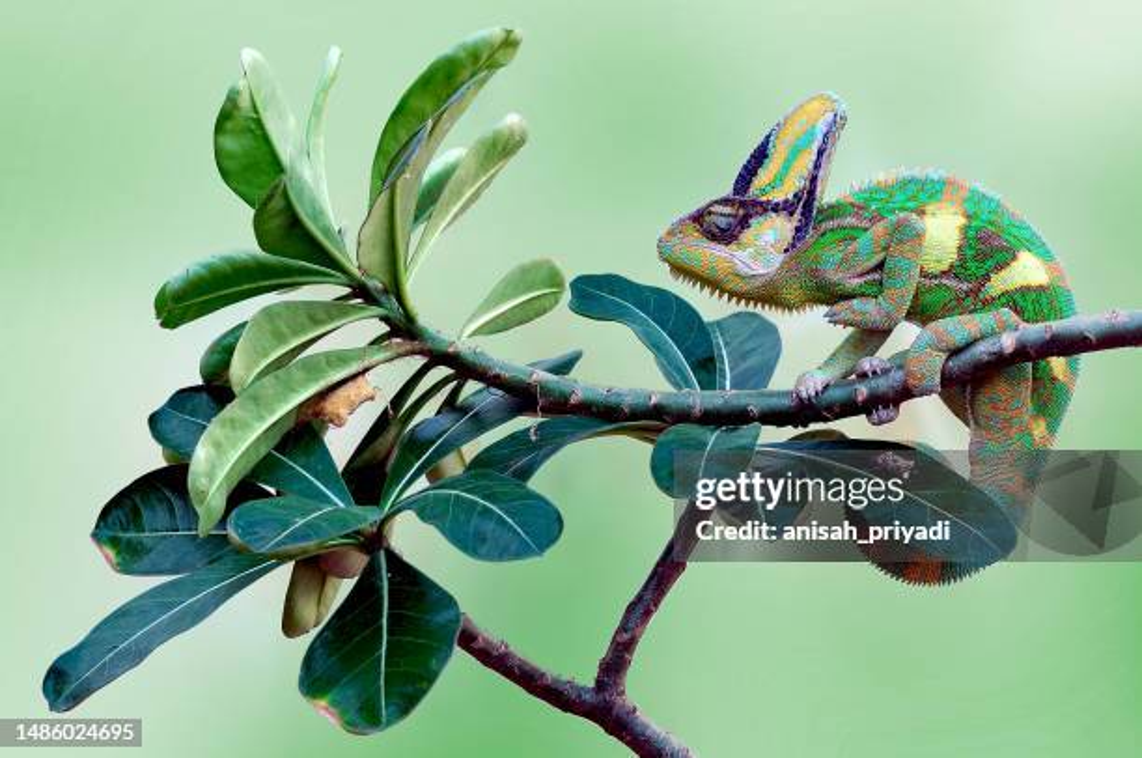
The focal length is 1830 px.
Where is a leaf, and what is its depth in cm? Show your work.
Location: (146, 628)
Edges: (43, 695), (260, 557)
Apparent size = sqrt((260 - 43)^2 + (695 - 557)^2) = 257 px
True size ≈ 8.8 cm
Distance from the camera = focal length * true size / apparent size = 1830 * 8.8 / 257 = 62.7 cm
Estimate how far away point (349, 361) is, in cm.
65.7
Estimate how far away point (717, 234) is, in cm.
69.6
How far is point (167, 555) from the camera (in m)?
0.665
